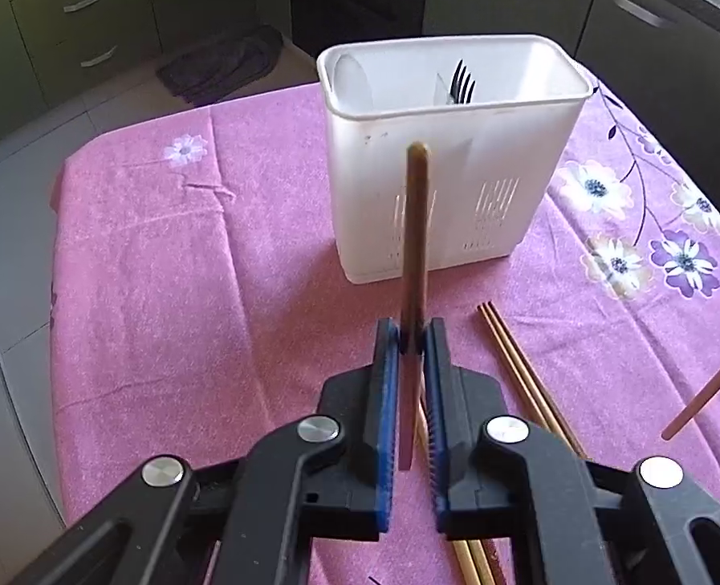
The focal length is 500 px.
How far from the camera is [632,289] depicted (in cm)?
34.7

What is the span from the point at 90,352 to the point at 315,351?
0.542 ft

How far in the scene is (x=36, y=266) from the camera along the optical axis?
1187 millimetres

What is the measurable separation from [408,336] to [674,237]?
0.370 m

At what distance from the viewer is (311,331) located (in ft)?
1.092

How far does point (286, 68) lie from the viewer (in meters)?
1.611

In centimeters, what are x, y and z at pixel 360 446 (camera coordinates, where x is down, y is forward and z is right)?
(2.6, 8.1, 0.0)

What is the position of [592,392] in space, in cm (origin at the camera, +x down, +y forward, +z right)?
(7.3, 30.7, 15.5)

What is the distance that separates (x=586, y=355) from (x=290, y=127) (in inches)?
12.65

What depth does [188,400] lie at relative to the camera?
0.305 meters

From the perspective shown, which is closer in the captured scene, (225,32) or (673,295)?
(673,295)

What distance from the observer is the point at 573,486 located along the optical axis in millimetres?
64

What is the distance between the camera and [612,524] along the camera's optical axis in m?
0.064

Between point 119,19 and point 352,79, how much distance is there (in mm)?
1558

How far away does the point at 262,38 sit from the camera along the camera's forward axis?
1.680 meters

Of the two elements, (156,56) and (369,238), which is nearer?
(369,238)

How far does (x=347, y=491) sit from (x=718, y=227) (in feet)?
1.532

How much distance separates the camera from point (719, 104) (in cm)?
58.8

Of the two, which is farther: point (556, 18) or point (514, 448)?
point (556, 18)

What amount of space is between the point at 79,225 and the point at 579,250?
41.9 centimetres

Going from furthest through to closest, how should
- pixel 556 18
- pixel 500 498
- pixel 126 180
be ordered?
pixel 556 18
pixel 126 180
pixel 500 498

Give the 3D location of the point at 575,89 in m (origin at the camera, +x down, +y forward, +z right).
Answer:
(-0.112, 0.241, 0.120)

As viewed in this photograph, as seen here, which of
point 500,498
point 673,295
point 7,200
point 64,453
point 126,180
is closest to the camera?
point 500,498
